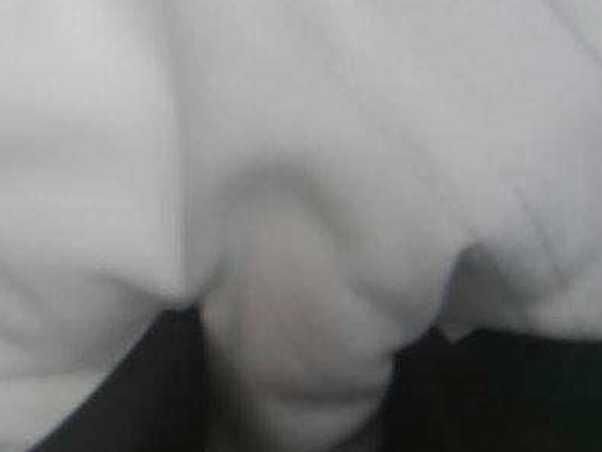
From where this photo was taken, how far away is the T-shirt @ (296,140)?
Estimated at 4 in.
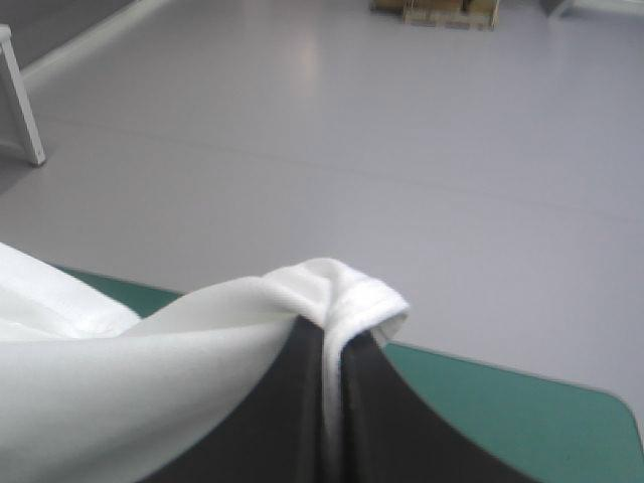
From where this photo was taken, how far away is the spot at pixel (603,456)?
Estimated at 23 in.
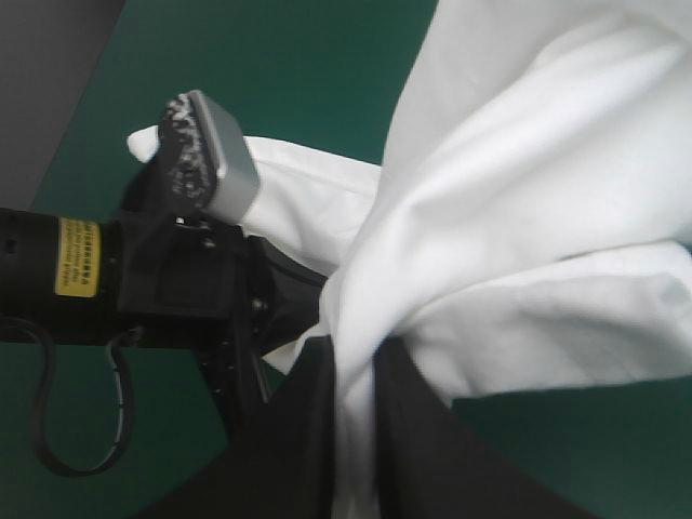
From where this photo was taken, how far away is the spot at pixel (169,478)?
Estimated at 16 in.
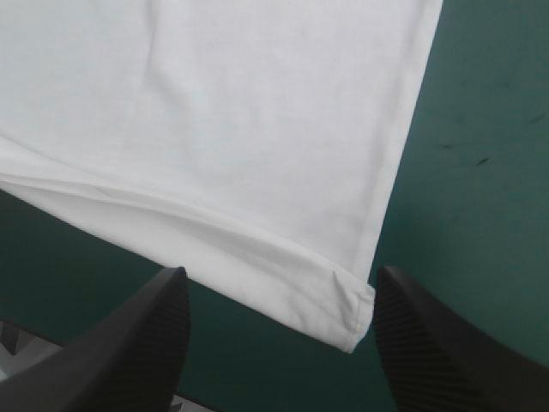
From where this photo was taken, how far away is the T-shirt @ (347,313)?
Estimated at 9 in.
